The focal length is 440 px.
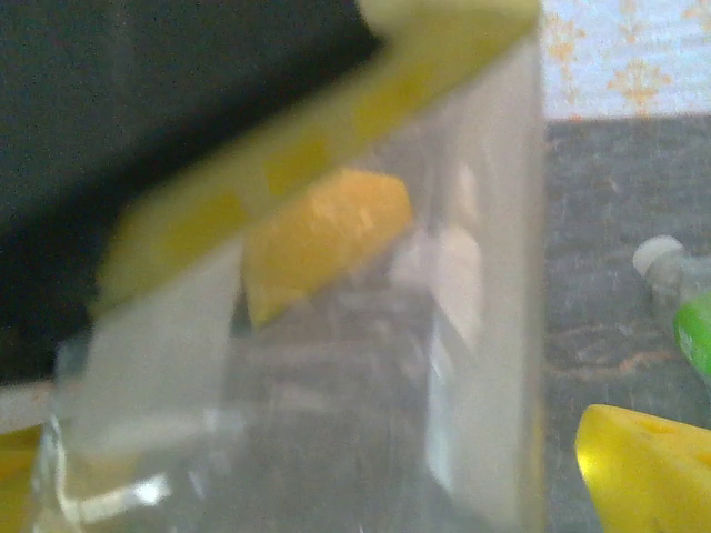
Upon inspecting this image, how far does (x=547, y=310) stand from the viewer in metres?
0.37

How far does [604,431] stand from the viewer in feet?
0.28

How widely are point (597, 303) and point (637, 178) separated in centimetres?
14.8

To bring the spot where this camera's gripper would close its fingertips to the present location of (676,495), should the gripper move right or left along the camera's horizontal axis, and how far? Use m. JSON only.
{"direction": "right", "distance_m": 0.048}

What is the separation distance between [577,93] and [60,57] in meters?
0.56

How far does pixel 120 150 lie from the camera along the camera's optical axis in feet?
0.11

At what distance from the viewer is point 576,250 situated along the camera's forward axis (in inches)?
15.41

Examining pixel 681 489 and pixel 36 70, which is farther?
pixel 681 489

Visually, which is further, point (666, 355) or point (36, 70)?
point (666, 355)

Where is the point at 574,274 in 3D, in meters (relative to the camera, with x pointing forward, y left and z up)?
(0.376, -0.187, -0.010)

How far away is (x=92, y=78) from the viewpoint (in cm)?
3.6

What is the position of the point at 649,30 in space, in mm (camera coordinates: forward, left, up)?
(401, -270, 217)

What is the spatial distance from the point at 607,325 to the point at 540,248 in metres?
0.10

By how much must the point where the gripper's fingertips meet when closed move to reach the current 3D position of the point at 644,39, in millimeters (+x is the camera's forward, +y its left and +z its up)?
(316, -271, 248)

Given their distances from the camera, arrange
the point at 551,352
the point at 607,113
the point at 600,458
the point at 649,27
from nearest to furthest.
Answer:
the point at 600,458, the point at 551,352, the point at 649,27, the point at 607,113

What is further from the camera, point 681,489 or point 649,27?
point 649,27

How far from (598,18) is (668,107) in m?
0.12

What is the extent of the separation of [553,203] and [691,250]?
0.13m

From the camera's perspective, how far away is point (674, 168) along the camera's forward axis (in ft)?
1.29

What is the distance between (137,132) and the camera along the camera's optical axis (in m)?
0.03

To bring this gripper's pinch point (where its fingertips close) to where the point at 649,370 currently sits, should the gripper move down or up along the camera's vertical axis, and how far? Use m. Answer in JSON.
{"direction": "down", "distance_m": 0.039}

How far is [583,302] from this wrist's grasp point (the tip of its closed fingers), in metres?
0.32

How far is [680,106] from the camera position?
0.43 metres

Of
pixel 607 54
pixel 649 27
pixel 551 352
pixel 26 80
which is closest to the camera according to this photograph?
pixel 26 80

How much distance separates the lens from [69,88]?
3.5 centimetres

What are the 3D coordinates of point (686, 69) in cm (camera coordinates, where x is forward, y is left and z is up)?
(40.7, -30.8, 18.3)
